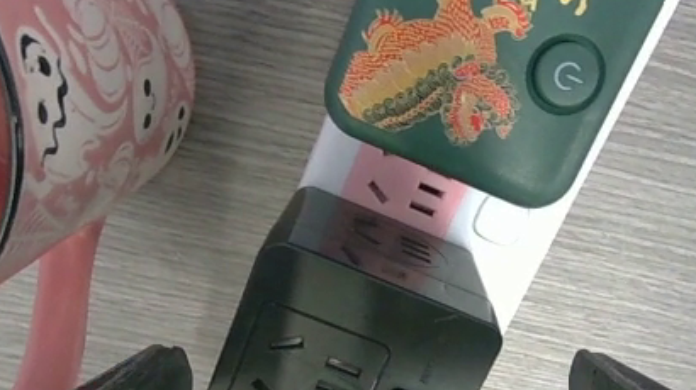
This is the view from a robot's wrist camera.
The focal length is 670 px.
Of the two ends of the x-interval covering the dark green adapter at (494,27) and the black plug block at (350,375), which, right or left, is set by the black plug block at (350,375)?
Left.

If the white power strip at (532,263) were pulled directly toward the black plug block at (350,375), would it move to the right or left in the image?
Left.

Which is horizontally closer to the right edge of the image, the pink mug at (70,53) or the dark green adapter at (494,27)?
The dark green adapter.

Of left or right, which half of the picture contains the pink mug at (70,53)?
Left.

